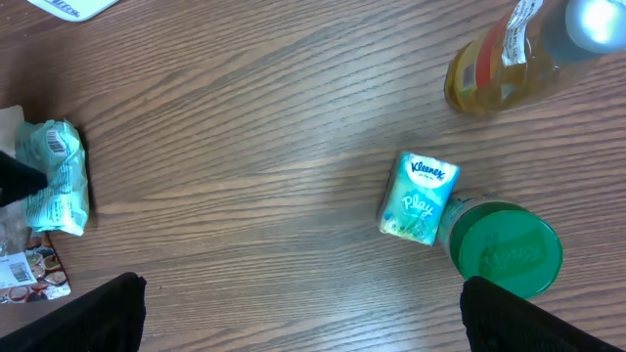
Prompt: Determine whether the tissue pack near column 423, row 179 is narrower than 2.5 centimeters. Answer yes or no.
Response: No

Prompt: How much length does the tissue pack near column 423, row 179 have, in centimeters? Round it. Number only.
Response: 7

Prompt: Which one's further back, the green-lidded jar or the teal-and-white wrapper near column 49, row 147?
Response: teal-and-white wrapper

